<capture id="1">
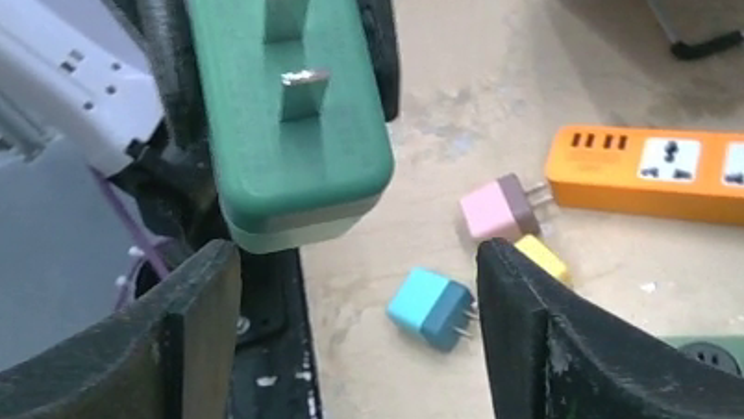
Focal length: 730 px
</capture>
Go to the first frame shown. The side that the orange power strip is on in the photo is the right.
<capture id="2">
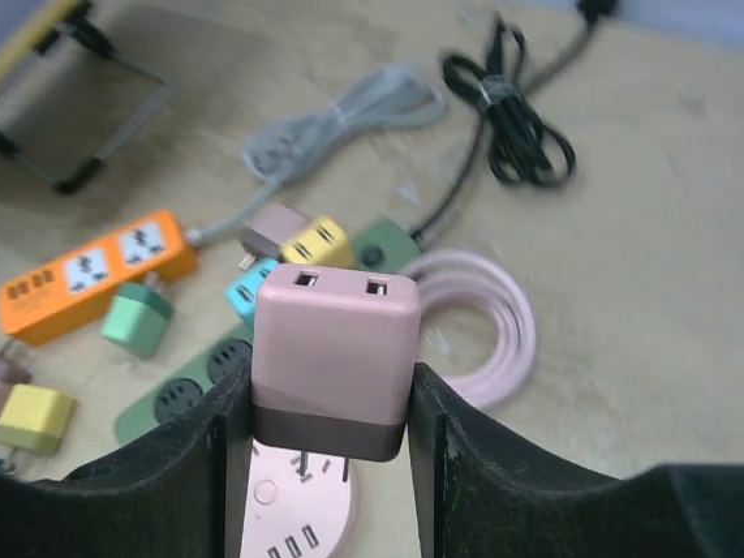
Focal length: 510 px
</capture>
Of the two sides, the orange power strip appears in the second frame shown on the left.
